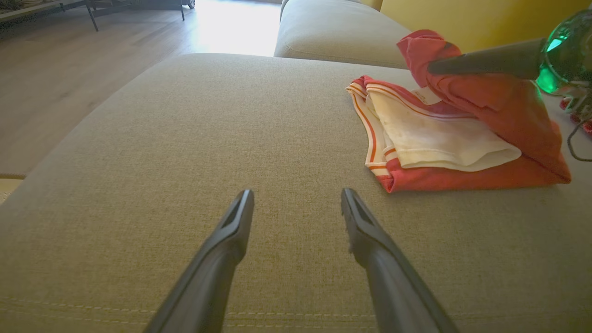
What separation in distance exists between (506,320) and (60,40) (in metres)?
2.423

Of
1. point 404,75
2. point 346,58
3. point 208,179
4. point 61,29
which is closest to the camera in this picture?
point 208,179

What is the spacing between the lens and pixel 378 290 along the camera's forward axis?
6.8 cm

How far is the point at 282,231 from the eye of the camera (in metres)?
0.183

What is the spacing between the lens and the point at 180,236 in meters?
0.172

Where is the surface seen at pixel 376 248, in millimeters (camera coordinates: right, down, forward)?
(26, 24, 74)

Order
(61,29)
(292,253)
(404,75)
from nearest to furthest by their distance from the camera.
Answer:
(292,253) < (404,75) < (61,29)

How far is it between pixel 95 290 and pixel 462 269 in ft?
0.904

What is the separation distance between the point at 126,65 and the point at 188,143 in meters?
1.473

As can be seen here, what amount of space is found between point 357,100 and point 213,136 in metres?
0.187

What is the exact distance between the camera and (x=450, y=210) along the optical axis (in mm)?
208

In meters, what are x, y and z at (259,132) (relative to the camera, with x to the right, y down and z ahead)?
(-0.041, -0.049, 0.251)

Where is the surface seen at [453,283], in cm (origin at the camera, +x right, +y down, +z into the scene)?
(12.5, 8.5, 17.6)

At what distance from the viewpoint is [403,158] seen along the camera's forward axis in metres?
0.207

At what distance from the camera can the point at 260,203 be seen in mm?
194

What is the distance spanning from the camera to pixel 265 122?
0.864 feet

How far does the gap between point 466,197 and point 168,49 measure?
1.842 metres

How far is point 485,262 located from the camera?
18.6cm

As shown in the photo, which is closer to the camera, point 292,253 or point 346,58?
point 292,253

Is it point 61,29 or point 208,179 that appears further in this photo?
point 61,29

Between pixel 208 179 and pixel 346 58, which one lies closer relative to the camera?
pixel 208 179

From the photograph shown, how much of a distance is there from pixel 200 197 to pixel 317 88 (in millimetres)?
234

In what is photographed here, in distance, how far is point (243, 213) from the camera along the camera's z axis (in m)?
0.089
